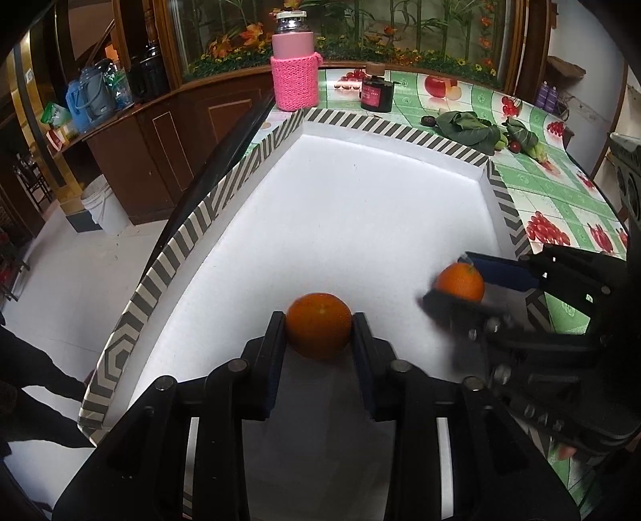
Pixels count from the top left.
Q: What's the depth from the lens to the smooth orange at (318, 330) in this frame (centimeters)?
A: 10.2 cm.
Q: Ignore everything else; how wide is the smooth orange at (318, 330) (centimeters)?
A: 2.9 cm.
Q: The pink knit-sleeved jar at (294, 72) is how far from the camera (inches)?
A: 12.0 in.
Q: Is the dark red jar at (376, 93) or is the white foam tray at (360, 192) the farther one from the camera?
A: The dark red jar.
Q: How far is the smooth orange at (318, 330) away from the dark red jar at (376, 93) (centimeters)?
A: 39.9 cm.
